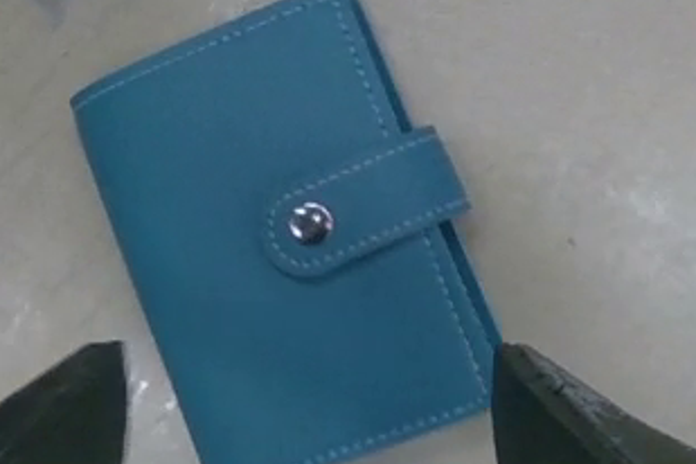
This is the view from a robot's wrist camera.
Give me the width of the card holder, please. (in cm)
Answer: It measures about 8.0 cm.
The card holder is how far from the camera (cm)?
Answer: Its depth is about 22.5 cm.
